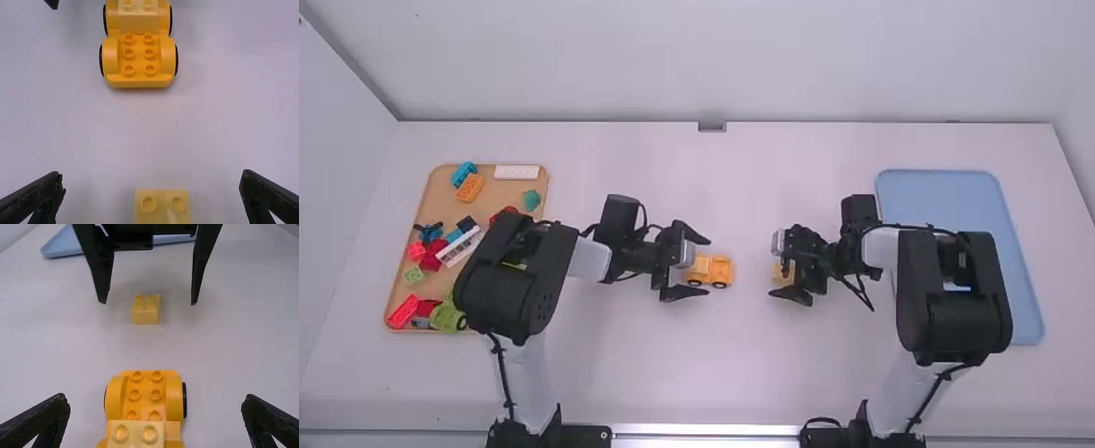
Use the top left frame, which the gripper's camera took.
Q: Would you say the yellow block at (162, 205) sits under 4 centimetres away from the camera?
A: no
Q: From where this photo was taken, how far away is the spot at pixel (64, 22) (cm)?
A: approximately 18.7 centimetres
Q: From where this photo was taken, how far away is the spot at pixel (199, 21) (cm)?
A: approximately 19.6 centimetres
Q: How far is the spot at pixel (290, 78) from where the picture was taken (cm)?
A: approximately 16.9 centimetres
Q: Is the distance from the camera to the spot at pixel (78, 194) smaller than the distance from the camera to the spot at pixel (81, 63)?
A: yes
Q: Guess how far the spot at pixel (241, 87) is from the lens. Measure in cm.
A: approximately 16.3 centimetres
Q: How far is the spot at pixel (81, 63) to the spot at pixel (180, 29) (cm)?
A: approximately 10.6 centimetres
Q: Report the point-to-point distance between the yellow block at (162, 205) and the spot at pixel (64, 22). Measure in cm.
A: approximately 19.4 centimetres
